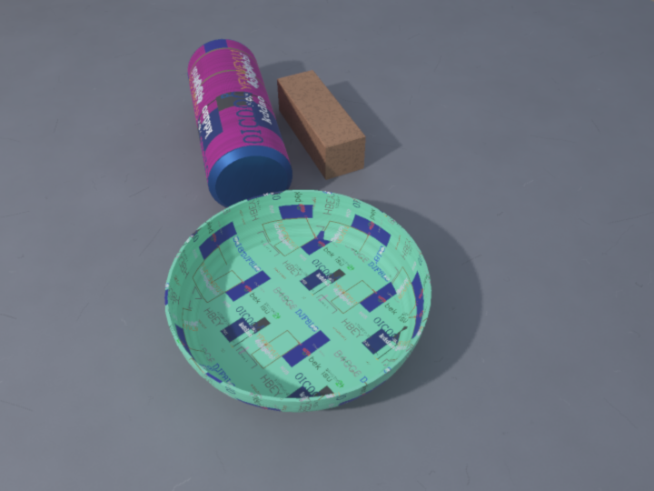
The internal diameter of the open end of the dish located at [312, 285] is 0.133m.
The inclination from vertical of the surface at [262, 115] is 55 degrees.
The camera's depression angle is 48 degrees.
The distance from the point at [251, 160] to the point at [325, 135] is 0.064m.
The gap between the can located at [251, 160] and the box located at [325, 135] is 0.010m.
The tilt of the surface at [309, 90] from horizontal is 0 degrees.
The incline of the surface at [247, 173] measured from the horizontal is 90 degrees.
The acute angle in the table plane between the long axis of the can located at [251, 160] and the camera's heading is 14 degrees.
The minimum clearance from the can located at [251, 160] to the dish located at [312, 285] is 0.018m.
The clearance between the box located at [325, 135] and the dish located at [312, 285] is 0.046m.
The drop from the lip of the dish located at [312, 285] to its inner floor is 0.029m.
